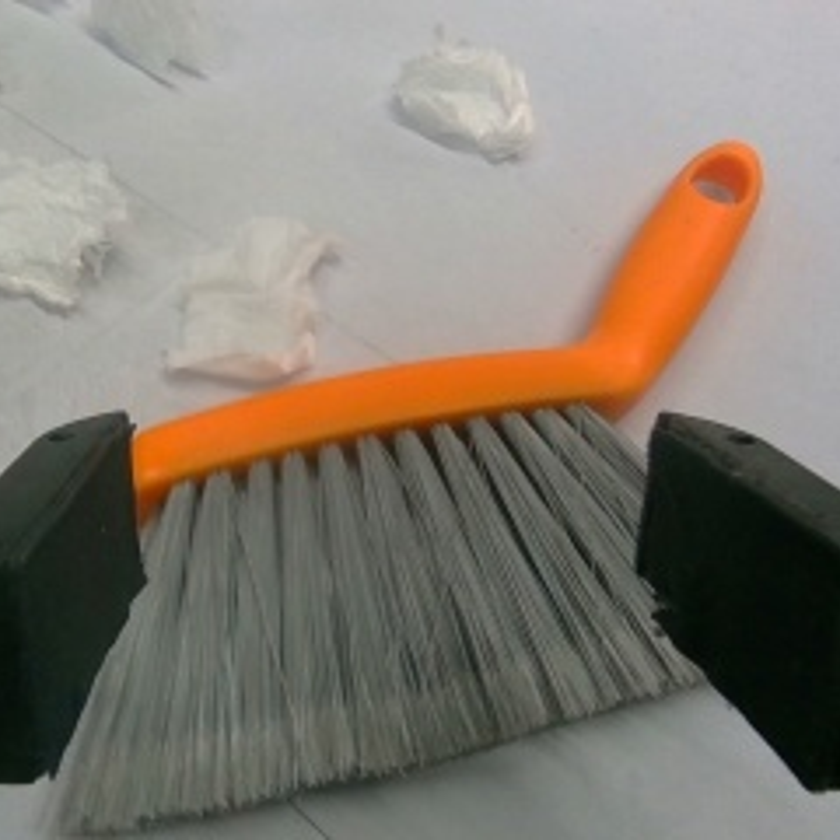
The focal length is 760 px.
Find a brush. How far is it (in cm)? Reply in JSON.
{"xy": [390, 607], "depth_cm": 13.3}
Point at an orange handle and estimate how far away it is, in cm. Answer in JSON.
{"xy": [411, 393], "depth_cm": 16.5}
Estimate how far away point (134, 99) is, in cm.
24.6
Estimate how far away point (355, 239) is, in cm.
21.4
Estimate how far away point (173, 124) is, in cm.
23.9
